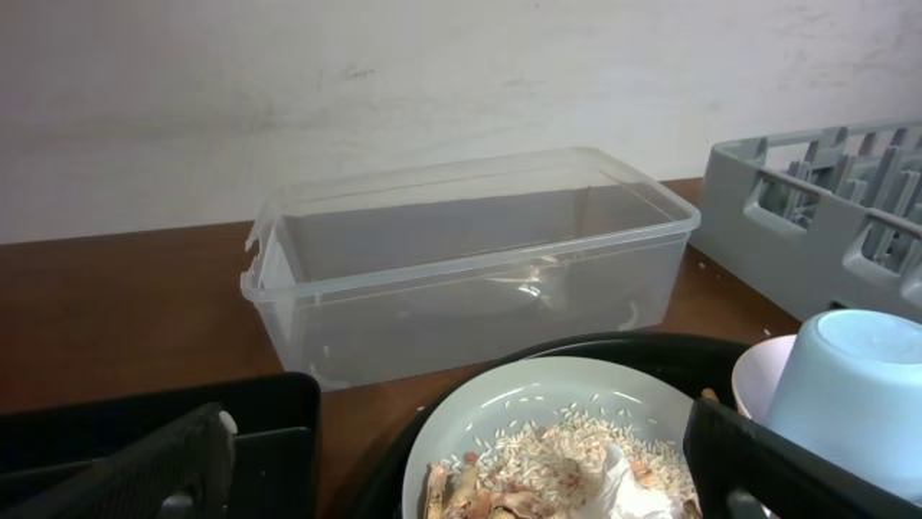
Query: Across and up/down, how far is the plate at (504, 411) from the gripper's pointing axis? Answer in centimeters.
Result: right by 2.7 centimeters, down by 14.5 centimeters
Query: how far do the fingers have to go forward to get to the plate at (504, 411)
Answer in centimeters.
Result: around 15.4 centimeters
